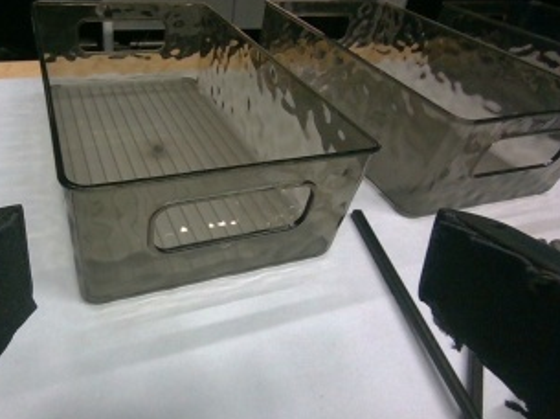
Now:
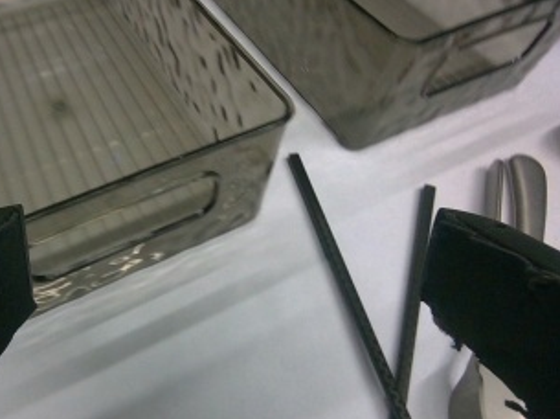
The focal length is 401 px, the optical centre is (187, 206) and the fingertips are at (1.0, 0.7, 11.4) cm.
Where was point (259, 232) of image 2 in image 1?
[330, 264]
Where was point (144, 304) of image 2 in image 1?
[227, 303]
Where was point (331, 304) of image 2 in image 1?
[397, 328]
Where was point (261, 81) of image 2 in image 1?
[351, 128]
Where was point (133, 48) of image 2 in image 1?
[218, 120]
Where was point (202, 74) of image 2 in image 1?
[287, 136]
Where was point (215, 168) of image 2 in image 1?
[313, 178]
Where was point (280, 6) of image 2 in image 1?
[347, 99]
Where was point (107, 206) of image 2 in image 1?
[217, 190]
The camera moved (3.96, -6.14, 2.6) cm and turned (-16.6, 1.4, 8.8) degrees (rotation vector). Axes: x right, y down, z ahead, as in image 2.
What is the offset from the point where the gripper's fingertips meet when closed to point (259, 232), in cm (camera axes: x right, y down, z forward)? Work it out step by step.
Match in image 1: (330, 264)
Lens distortion: small
With the camera's turn undone = (330, 264) rotated by (16.6, -1.4, -8.8) degrees = (318, 126)
Disparity in y = 126 − 232 = -106 px
Pixels from centre = 126 − 206 = -80 px
Depth = (focal length × move down − pixels from centre × move ahead) / disparity = (401 × (-6.14) − (-80) × 2.6) / (-106) = (-2462.14 − (-208)) / (-106) = -2254.14 / (-106) = 21.3 cm
Right of the camera = (x − centre x) × depth / focal length = (259 − 187) × 21.3 / 401 = 3.8 cm
Down from the camera = (y − centre y) × depth / focal length = (232 − 206) × 21.3 / 401 = 1.4 cm
Offset = (right, down, depth) − fingertips = (3.8, 1.4, 21.3) − (1.0, 0.7, 11.4) = (2.8, 0.7, 9.9) cm
Between the fingers? no
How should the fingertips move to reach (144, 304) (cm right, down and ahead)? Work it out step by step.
Match in image 1: (227, 303)
Lens distortion: small
With the camera's turn undone = (227, 303) rotated by (16.6, -1.4, -8.8) degrees = (221, 179)
Disparity in y = 179 − 304 = -125 px
Pixels from centre = 179 − 206 = -27 px
Depth = (focal length × move down − pixels from centre × move ahead) / disparity = (401 × (-6.14) − (-27) × 2.6) / (-125) = (-2462.14 − (-70.2)) / (-125) = -2391.94 / (-125) = 19.1 cm
Right of the camera = (x − centre x) × depth / focal length = (144 − 187) × 19.1 / 401 = -2.0 cm
Down from the camera = (y − centre y) × depth / focal length = (304 − 206) × 19.1 / 401 = 4.7 cm
Offset = (right, down, depth) − fingertips = (-2.0, 4.7, 19.1) − (1.0, 0.7, 11.4) = (-3.0, 4.0, 7.7) cm
Between the fingers? no
